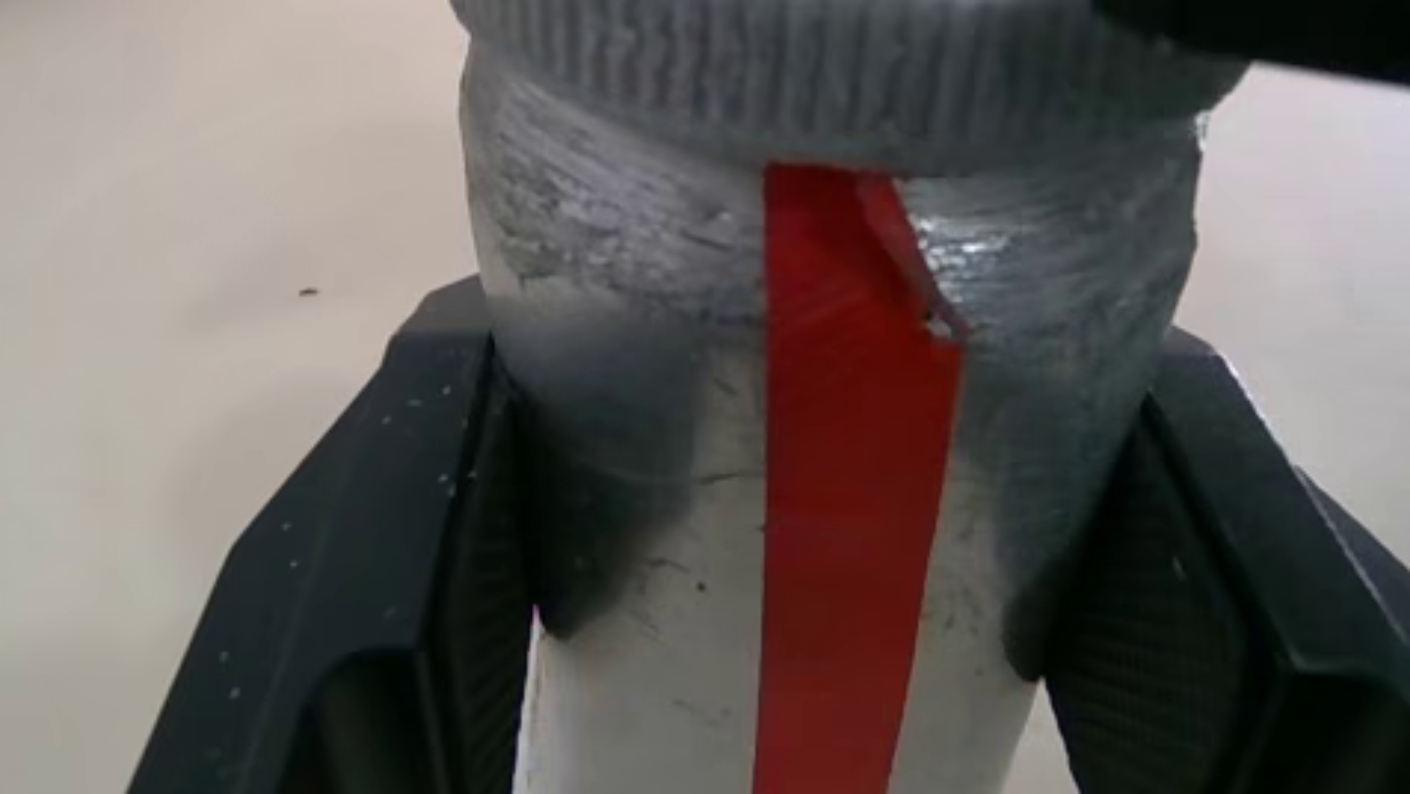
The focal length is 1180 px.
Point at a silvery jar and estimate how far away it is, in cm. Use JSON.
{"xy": [635, 703], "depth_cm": 7.6}
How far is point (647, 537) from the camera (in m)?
0.068
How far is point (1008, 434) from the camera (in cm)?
6.2
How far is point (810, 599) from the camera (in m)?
0.067
